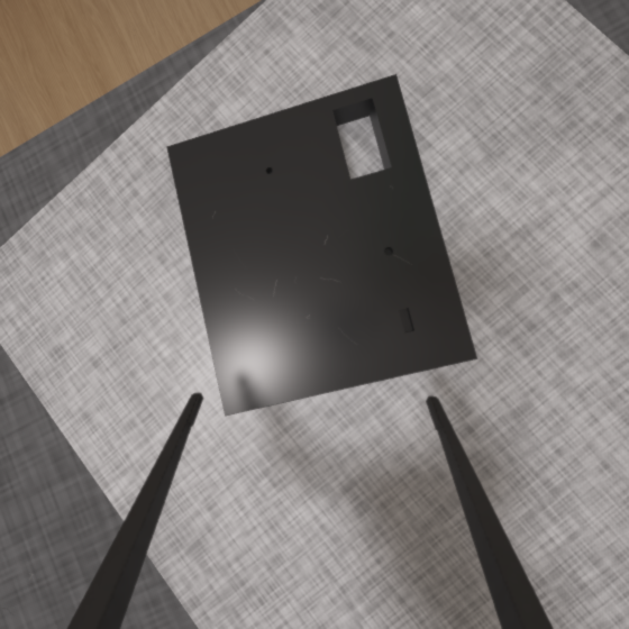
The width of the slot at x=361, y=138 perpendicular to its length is 24 millimetres.
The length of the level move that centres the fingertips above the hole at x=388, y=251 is 88 millimetres.
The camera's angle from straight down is 6 deg.
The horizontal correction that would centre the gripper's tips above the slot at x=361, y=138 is 148 millimetres.
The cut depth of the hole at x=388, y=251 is 4 millimetres.
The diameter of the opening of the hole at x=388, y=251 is 5 millimetres.
